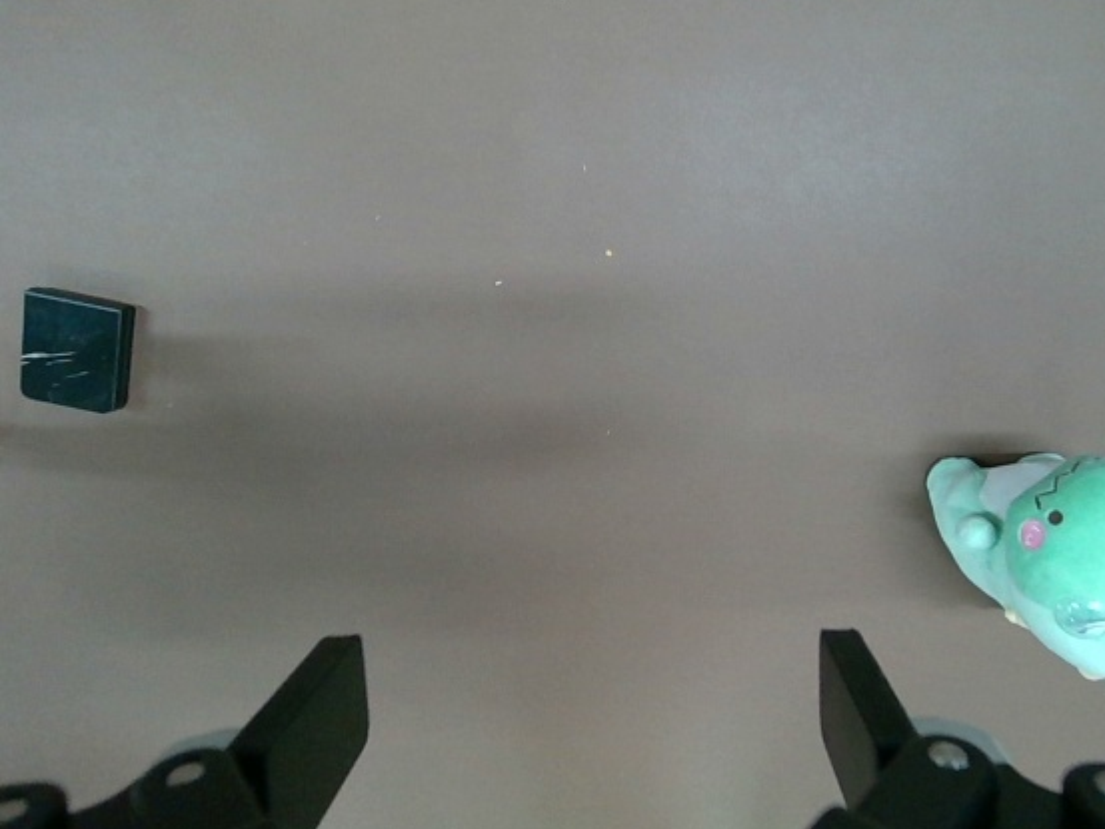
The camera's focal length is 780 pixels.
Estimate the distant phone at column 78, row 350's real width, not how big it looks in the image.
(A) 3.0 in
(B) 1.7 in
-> A
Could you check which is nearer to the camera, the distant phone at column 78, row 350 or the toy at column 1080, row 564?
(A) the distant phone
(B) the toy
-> B
